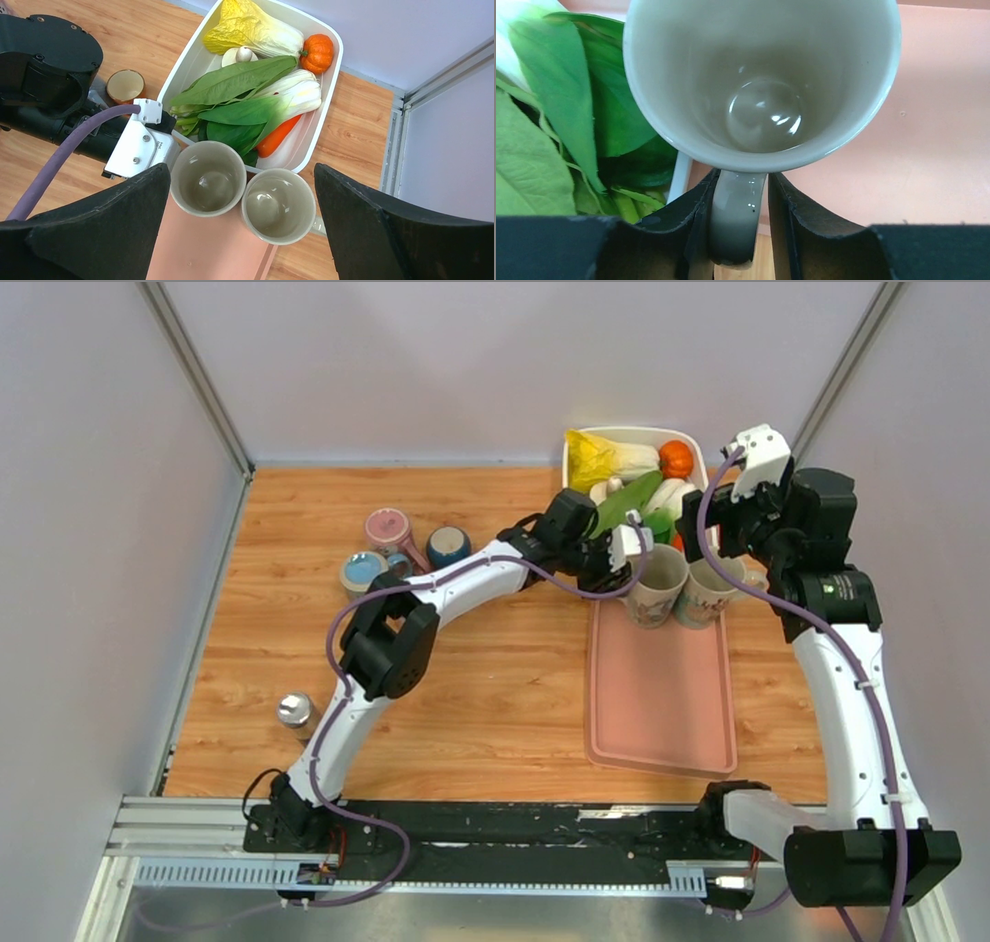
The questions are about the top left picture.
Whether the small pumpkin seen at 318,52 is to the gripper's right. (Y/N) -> Y
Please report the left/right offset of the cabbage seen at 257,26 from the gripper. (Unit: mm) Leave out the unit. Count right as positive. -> 29
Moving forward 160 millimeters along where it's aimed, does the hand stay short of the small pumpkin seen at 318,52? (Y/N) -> Y
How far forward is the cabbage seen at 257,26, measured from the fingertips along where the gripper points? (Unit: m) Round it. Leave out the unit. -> 0.39
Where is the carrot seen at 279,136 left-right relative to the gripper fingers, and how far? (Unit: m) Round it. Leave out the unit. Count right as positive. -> 0.07
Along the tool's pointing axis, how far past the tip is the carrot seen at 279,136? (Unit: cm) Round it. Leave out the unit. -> 22
